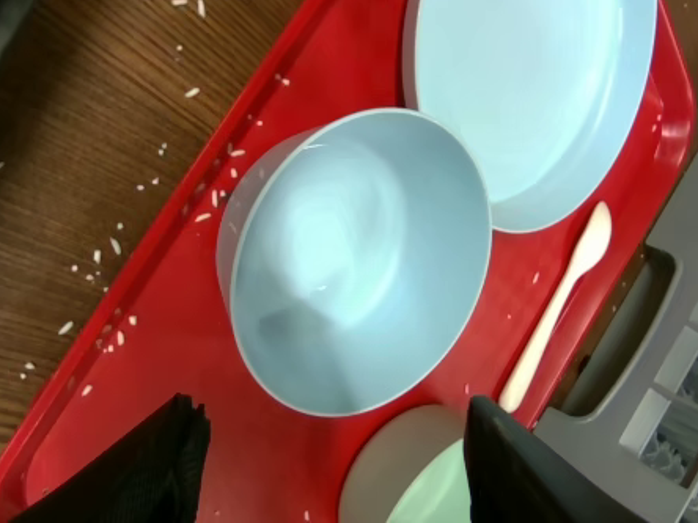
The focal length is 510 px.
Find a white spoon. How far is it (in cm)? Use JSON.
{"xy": [591, 247], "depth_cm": 34.4}
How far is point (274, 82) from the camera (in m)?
0.199
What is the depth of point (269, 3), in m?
0.193
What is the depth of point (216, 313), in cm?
21.2
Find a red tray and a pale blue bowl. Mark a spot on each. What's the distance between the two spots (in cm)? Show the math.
Red tray: at (280, 451), depth ≈ 25.1 cm
Pale blue bowl: at (357, 226), depth ≈ 23.7 cm
Offset in the image plane ≈ 11.6 cm
Depth offset = 25.1 - 23.7 = 1.4 cm
Straight-line distance = √(offset in the image plane² + depth offset²) = √(11.6² + 1.4²) = 11.7 cm
